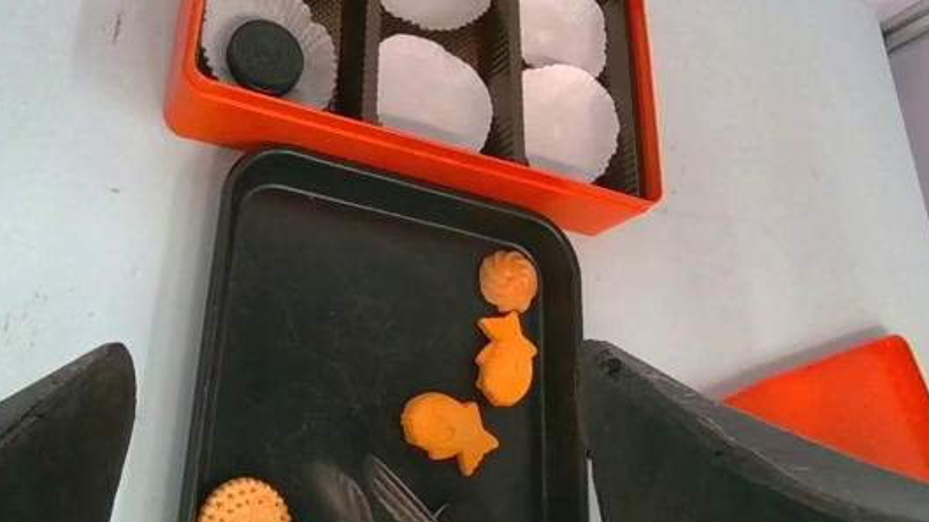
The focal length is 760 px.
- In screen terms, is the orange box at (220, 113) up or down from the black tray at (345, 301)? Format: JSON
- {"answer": "up"}
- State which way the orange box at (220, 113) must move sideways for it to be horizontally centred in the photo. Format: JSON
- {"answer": "right"}
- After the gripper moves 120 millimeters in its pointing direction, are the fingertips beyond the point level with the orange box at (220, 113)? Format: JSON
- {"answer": false}
